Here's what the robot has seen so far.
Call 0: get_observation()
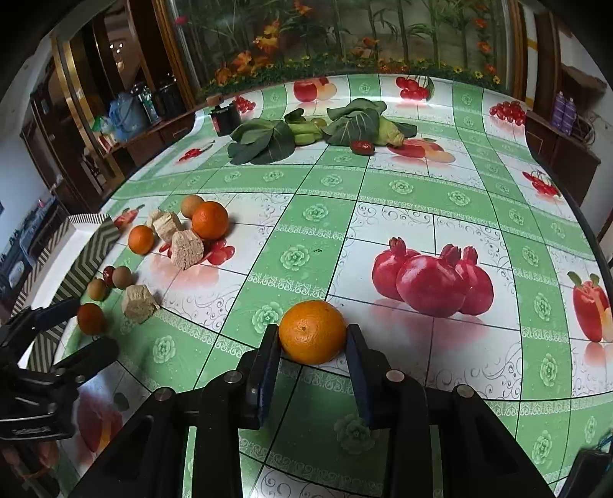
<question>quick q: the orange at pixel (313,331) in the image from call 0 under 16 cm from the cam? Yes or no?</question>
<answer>Yes.</answer>
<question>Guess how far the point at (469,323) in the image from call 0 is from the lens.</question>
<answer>11.7 cm.</answer>
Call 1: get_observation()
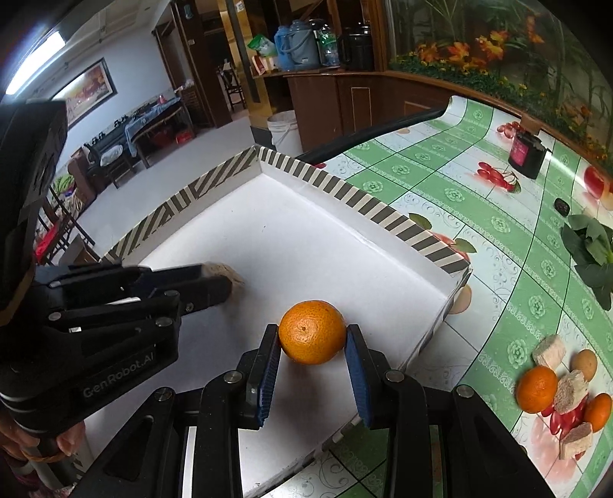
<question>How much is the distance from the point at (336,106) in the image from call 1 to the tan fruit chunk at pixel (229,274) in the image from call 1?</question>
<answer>131.7 cm.</answer>
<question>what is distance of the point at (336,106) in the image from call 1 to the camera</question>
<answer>106.9 cm.</answer>
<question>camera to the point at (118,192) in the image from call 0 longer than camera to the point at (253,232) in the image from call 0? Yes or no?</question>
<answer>Yes.</answer>
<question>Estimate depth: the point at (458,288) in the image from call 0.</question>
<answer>13.2 cm.</answer>
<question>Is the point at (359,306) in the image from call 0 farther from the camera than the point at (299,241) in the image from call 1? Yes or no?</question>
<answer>No.</answer>
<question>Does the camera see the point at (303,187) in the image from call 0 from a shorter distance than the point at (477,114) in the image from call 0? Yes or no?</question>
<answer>Yes.</answer>
